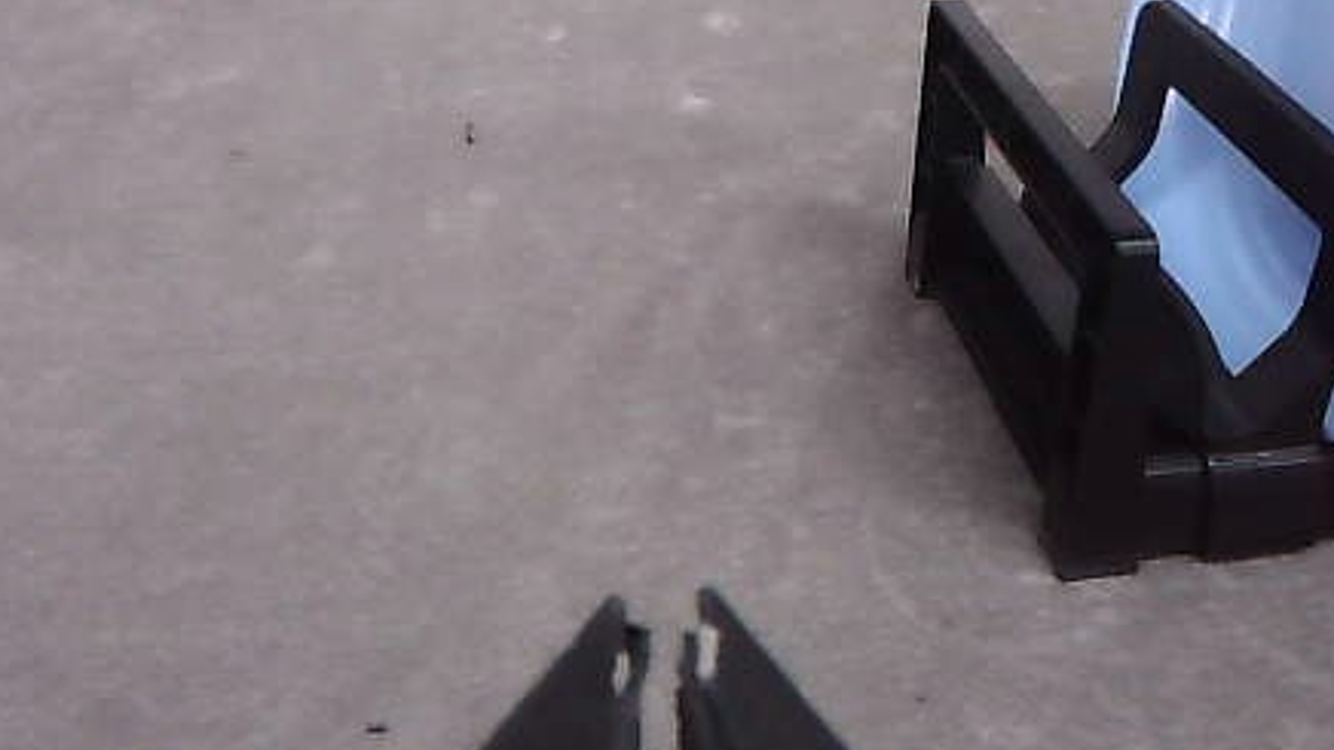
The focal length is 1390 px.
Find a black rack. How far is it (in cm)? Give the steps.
Location: (1161, 451)
Edges: (1217, 38), (1278, 549)
Apparent size = √((1278 - 1217)² + (549 - 38)²) = 515 px
Real size ≈ 11.2 cm
Depth = focal length · real size / apparent size = 1390 · 11.2 / 515 = 30.2 cm
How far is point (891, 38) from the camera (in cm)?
52.2
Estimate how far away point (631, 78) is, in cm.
50.1
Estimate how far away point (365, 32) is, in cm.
54.5
